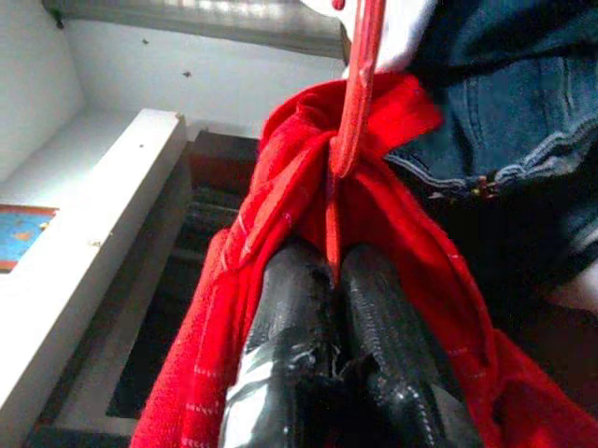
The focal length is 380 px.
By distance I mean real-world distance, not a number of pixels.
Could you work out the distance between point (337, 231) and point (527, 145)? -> About 4.7 in apart.
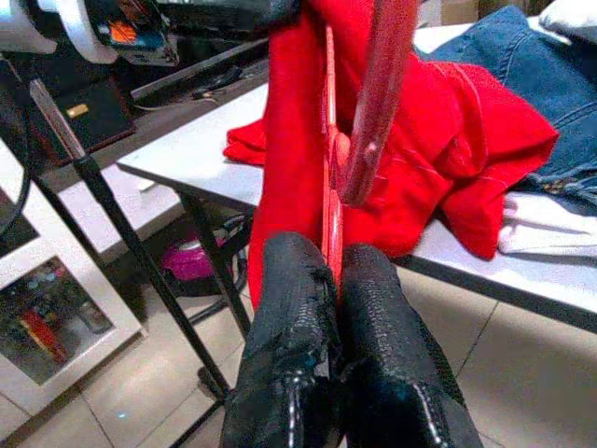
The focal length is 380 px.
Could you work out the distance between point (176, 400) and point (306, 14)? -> About 43.3 in apart.
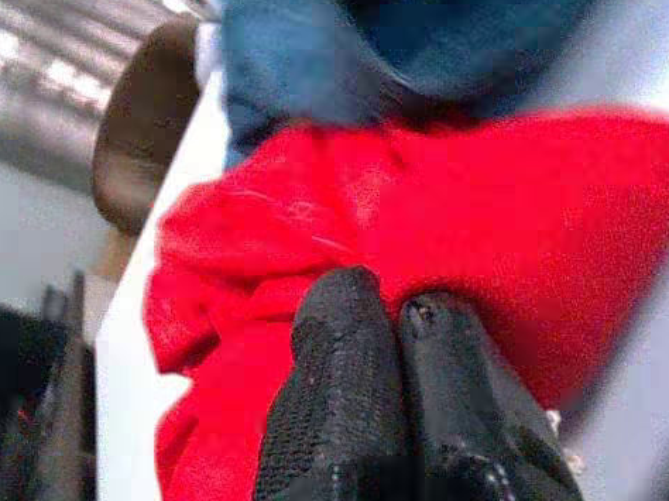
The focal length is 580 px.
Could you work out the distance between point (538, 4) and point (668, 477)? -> About 6.1 in apart.
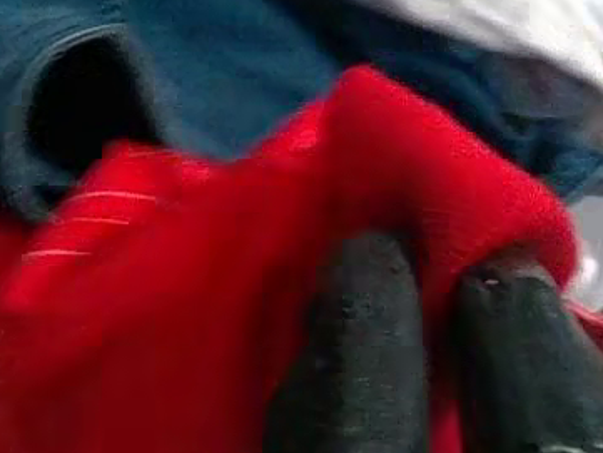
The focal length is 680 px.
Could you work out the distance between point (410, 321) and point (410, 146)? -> About 1.2 in apart.
